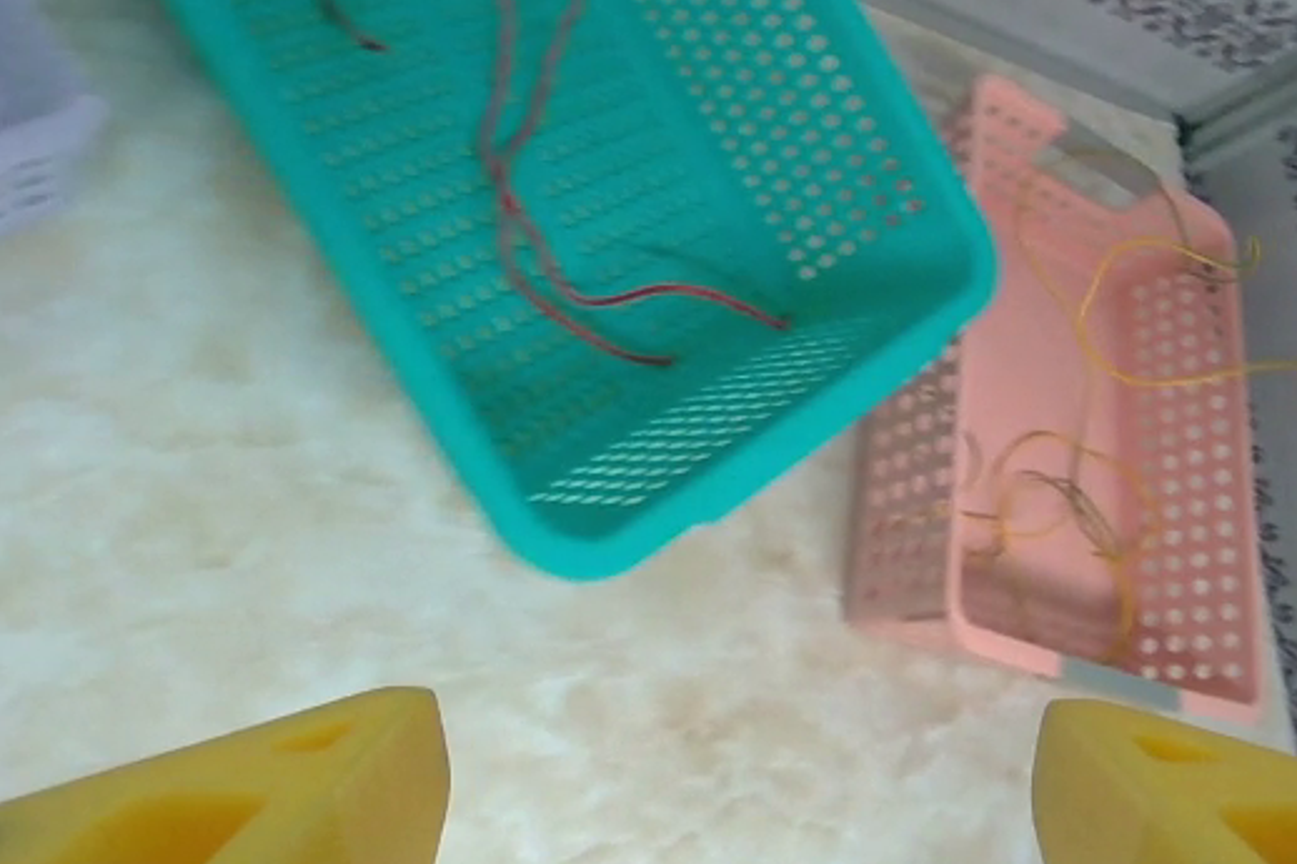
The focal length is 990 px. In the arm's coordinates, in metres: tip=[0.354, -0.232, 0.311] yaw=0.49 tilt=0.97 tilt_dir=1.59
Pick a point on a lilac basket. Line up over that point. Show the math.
Lilac basket: at (18, 136)
Where the gripper would land: (251, 755)
Offset right in the picture: about -0.098 m
Offset up in the picture: about 0.158 m
Picture right, in the arm's axes = (cos(yaw), sin(yaw)) = (cos(0.49), sin(0.49)) = (0.882, 0.471)
Picture up, in the arm's axes = (-sin(yaw), cos(yaw)) = (-0.471, 0.882)
Move = offset right * picture right + offset up * picture up = -0.098 * (0.882, 0.471) + 0.158 * (-0.471, 0.882) = (-0.161, 0.093) m
New position = tip + move = (0.354, -0.232) + (-0.161, 0.093) = (0.193, -0.139) m
Length of the move = sqrt((-0.161)^2 + 0.093^2) = 0.186 m
Already lined up (within 0.02 m)? 0.186 >= 0.02, so no
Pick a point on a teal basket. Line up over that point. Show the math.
Teal basket: at (737, 144)
Where the gripper would land: (251, 755)
Offset right in the picture: about 0.166 m
Offset up in the picture: about 0.284 m
Picture right, in the arm's axes = (cos(yaw), sin(yaw)) = (cos(0.49), sin(0.49)) = (0.882, 0.471)
Picture up, in the arm's axes = (-sin(yaw), cos(yaw)) = (-0.471, 0.882)
Move = offset right * picture right + offset up * picture up = 0.166 * (0.882, 0.471) + 0.284 * (-0.471, 0.882) = (0.013, 0.329) m
New position = tip + move = (0.354, -0.232) + (0.013, 0.329) = (0.367, 0.097) m
Length of the move = sqrt(0.013^2 + 0.329^2) = 0.329 m
Already lined up (within 0.02 m)? 0.329 >= 0.02, so no
